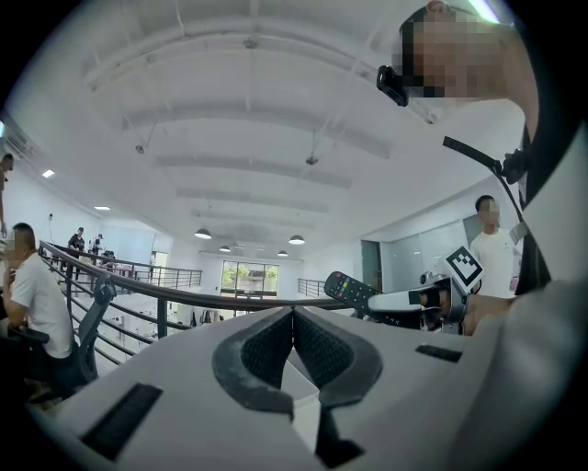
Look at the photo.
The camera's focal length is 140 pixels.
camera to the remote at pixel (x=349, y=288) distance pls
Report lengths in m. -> I'd estimate 0.220 m.
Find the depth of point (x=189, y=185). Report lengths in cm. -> Point (x=189, y=185) sits about 395.6 cm away.
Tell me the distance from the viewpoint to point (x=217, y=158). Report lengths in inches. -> 122.7 in.
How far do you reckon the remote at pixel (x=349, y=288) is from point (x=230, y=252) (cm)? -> Around 820.1 cm, point to point.
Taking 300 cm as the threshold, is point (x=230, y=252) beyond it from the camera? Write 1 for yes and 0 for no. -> 1
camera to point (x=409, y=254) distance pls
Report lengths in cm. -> Maybe 383.2 cm.
